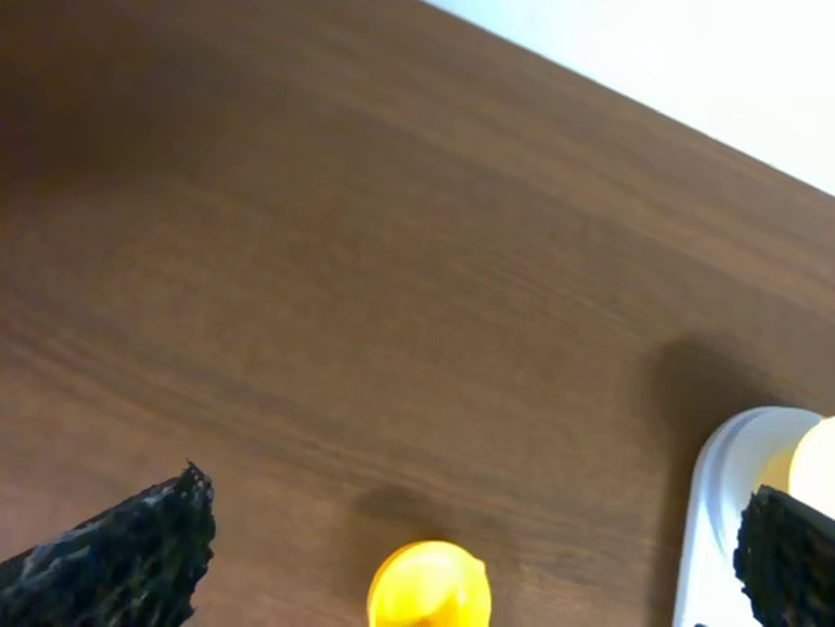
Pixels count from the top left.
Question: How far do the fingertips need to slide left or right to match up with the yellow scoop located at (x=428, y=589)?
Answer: 3.1 centimeters to the left

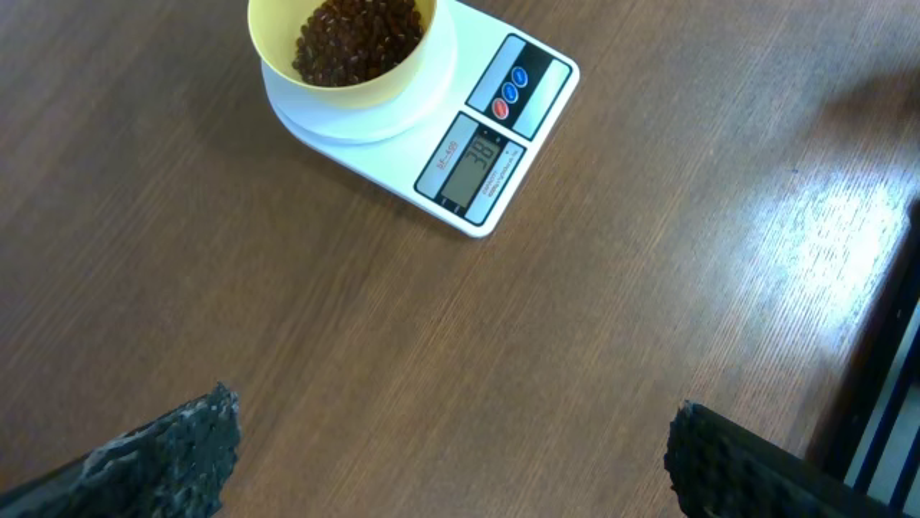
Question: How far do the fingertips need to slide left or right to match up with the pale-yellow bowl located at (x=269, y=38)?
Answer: 12.4 centimeters to the left

